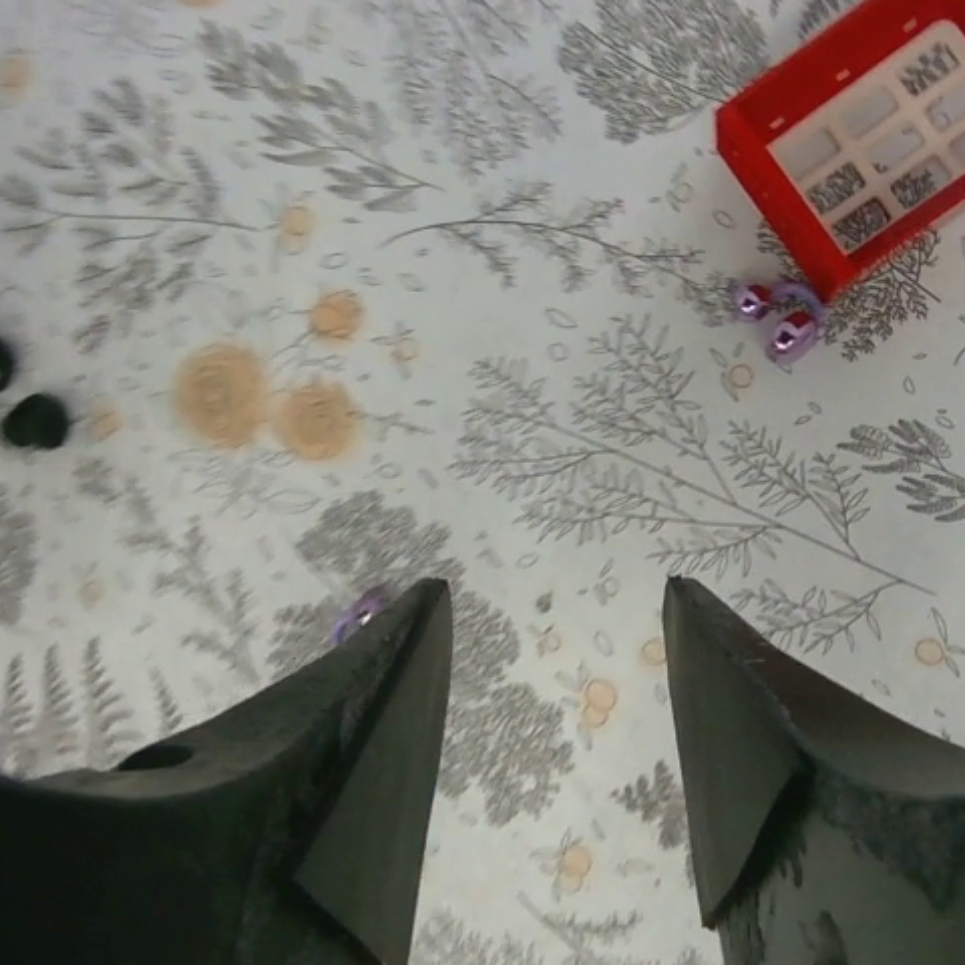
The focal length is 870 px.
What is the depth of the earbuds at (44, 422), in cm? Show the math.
Actual size: about 2.8 cm
Opposite edges: (1, 422), (71, 422)
Apparent size = 71 - 1 = 70 px
Distance = focal length * actual size / apparent size = 870 * 2.8 / 70 = 34.8 cm
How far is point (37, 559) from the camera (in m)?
0.344
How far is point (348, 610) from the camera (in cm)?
31.7
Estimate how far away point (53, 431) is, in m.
0.334
